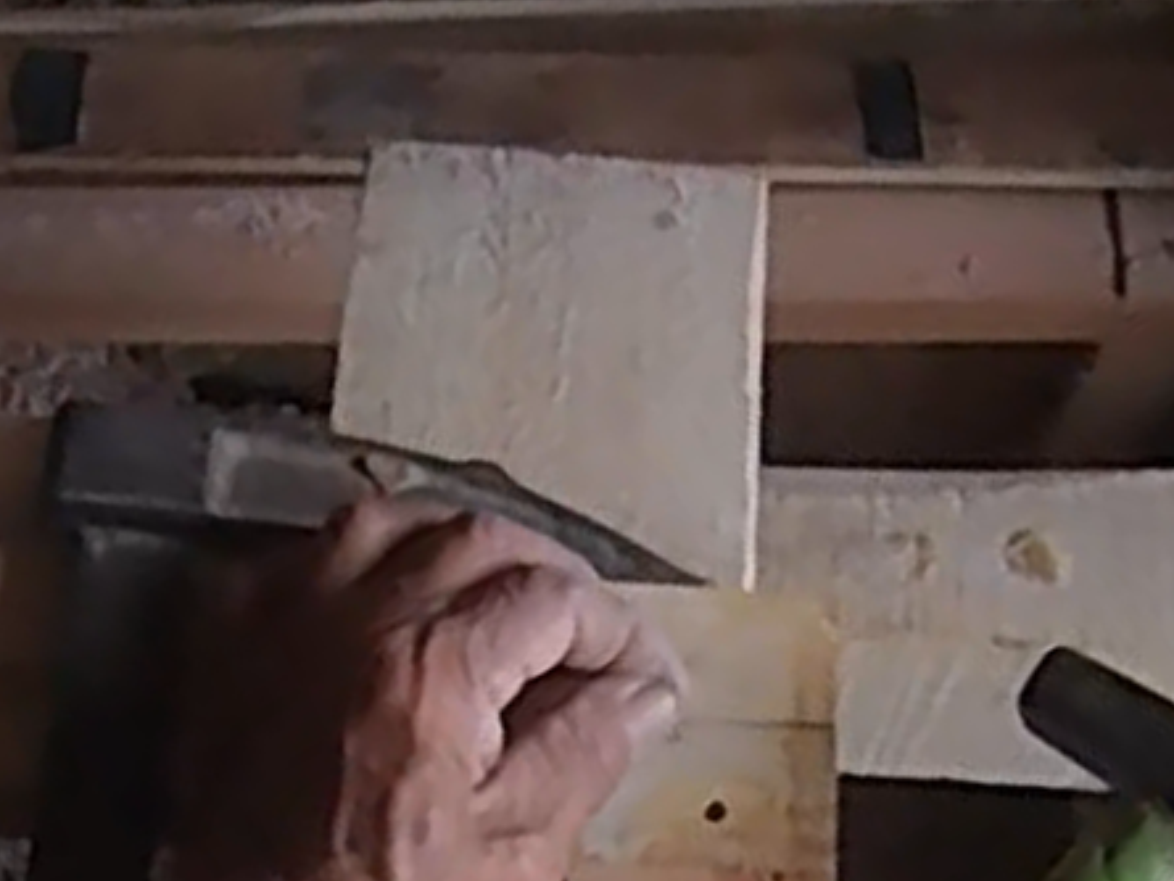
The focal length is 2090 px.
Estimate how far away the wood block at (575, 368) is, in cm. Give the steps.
Opposite edges: (718, 166), (721, 586)
True size ≈ 11.6 cm
Size in pixels = √((721 − 718)² + (586 − 166)²) = 420 px
Distance from the camera = focal length × true size / size in pixels = 2090 × 11.6 / 420 = 57.7 cm
